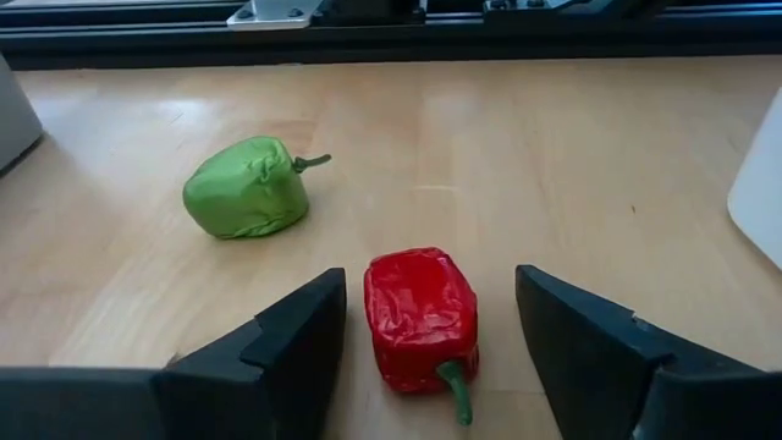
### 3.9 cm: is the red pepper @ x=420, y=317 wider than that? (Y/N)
N

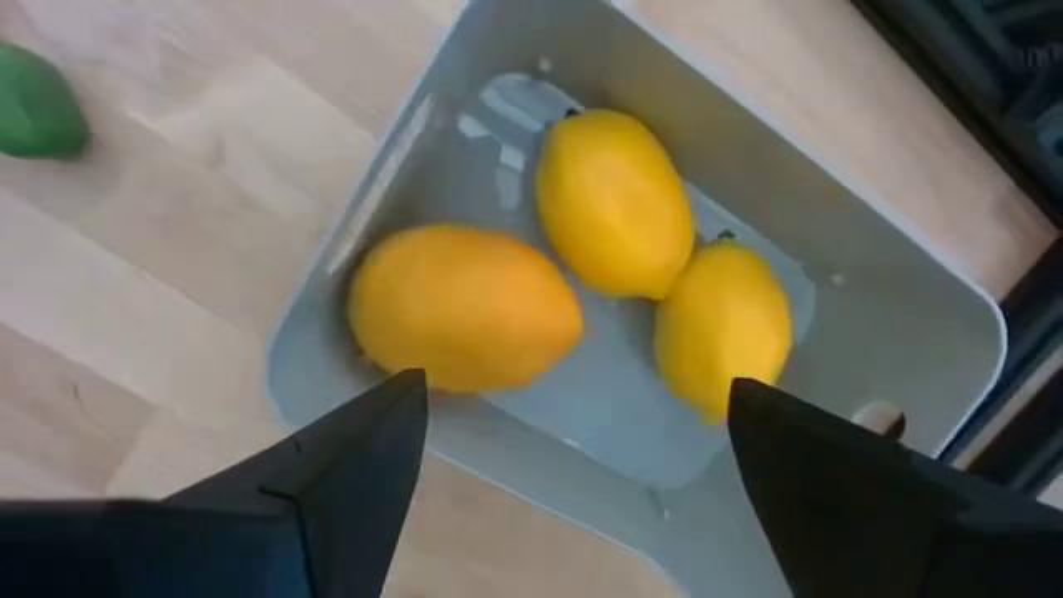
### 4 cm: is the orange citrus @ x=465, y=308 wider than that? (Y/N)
Y

